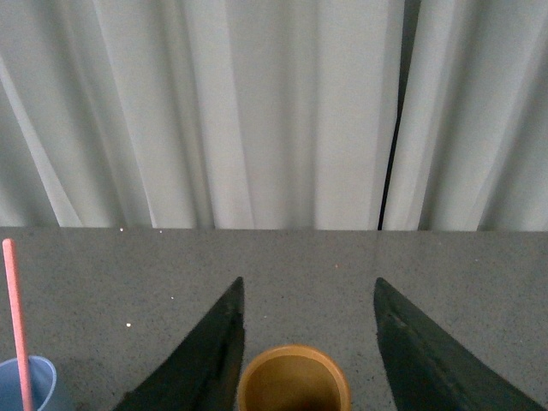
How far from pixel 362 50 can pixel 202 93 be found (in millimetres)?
246

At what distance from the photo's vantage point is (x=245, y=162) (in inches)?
22.82

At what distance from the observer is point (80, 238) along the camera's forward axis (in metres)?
0.663

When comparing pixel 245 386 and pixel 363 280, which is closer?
pixel 245 386

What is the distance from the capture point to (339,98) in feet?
1.690

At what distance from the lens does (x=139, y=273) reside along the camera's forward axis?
0.565m

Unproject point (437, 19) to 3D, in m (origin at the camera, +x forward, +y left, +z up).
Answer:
(0.449, -0.218, 0.254)

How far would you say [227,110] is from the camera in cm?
53.1

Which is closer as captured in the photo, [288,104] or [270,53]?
[270,53]

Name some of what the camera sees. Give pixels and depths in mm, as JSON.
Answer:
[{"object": "chopstick", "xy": [16, 322], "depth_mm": 291}, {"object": "holder", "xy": [294, 380], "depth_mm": 293}]

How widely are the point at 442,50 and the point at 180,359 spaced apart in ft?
1.759

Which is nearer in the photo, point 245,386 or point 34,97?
point 245,386

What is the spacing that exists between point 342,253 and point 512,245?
0.999 feet

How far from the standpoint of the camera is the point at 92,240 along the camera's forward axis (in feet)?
2.159

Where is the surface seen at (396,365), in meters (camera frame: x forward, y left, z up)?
(0.083, -0.030, -0.038)

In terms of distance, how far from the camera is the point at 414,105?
1.701ft

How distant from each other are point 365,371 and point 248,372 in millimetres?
189

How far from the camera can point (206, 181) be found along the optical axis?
65.8cm
